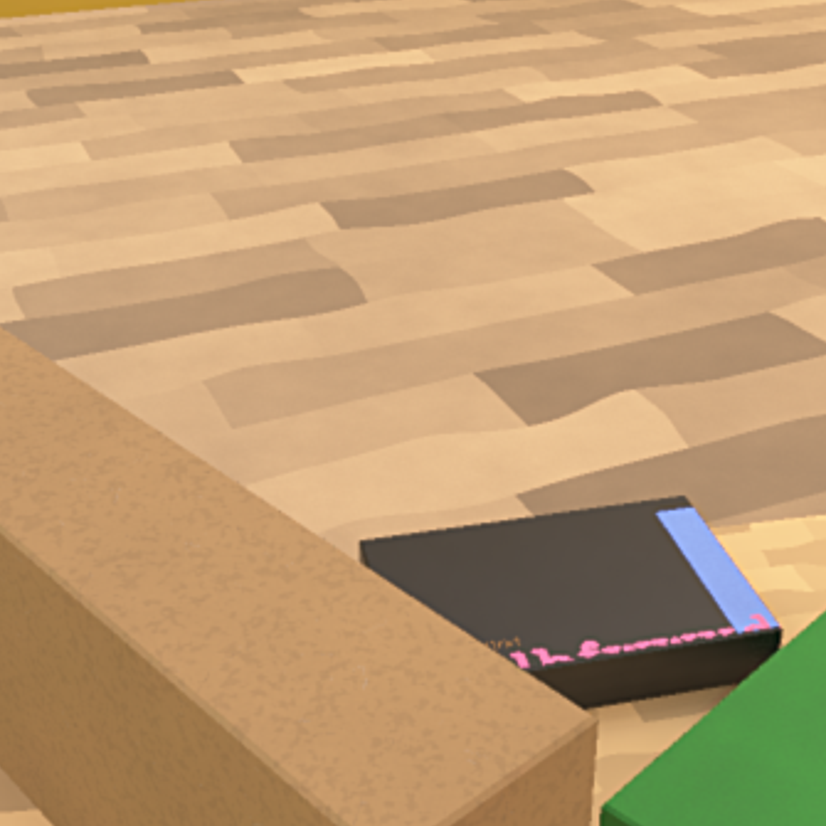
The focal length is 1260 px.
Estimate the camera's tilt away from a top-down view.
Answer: About 61 degrees.
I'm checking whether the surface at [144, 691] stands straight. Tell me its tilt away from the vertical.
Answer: About 0 degrees.
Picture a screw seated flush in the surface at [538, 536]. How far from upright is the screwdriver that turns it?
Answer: About 0 degrees.
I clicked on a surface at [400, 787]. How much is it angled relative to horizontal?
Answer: About 0 degrees.
